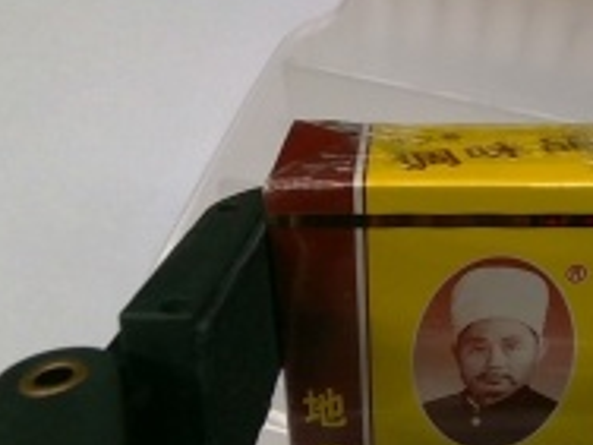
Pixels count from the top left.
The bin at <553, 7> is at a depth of 20.3 cm.
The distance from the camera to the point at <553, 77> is 22.2 cm.
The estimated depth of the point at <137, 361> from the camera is 7.0 cm.
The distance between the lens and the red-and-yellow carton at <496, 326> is 8.7 cm.
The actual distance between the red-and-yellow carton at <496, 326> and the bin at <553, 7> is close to 15.3 cm.
